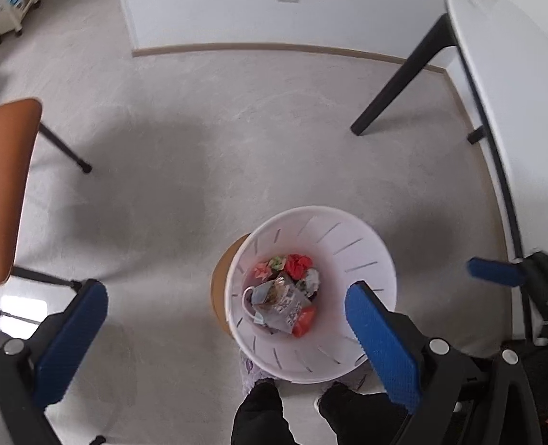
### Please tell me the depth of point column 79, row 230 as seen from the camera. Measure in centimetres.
82.1 centimetres

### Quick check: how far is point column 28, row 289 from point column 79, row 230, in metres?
0.303 metres

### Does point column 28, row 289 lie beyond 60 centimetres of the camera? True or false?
True

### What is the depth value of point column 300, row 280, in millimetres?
601 millimetres

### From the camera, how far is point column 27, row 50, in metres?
0.938 metres

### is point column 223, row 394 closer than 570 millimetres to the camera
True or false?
False

